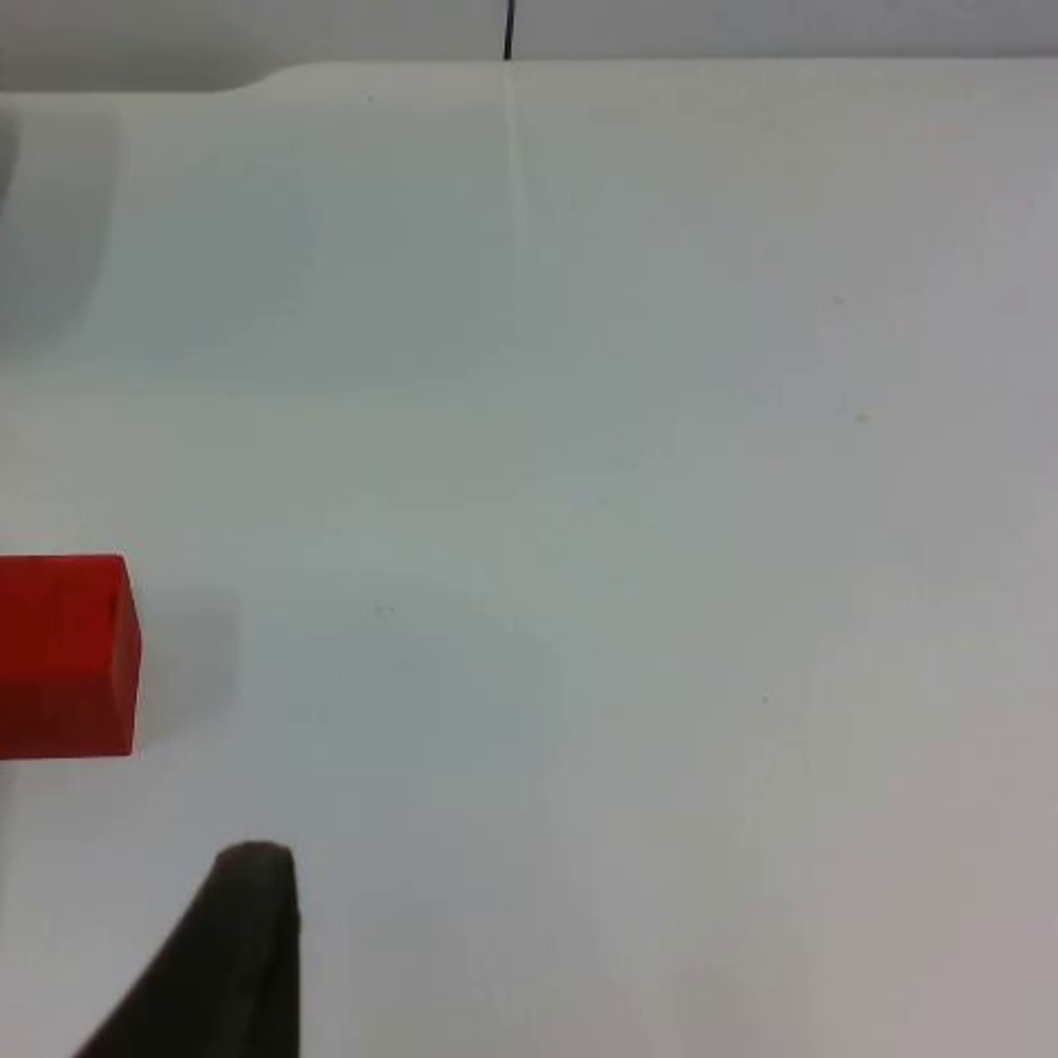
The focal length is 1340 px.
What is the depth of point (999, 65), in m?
0.71
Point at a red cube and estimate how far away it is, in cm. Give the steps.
Pixel: (49, 653)
Edges: (44, 557), (48, 758)
Size in pixels = √((48 - 44)² + (758 - 557)²) = 201 px
Physical size ≈ 6.7 cm
Depth = focal length · physical size / size in pixels = 1340 · 6.7 / 201 = 44.7 cm
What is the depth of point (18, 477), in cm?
52.8
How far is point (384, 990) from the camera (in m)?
0.39
